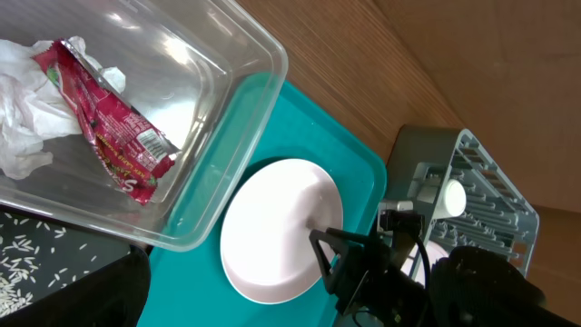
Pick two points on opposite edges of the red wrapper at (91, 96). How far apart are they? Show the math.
True size ≈ 12.9 cm
Opposite edges: (52, 45), (156, 180)
Size in the image = √((156 - 52)² + (180 - 45)²) = 170 px
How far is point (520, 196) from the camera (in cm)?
63.4
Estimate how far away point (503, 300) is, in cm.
6.5
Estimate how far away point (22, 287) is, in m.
0.24
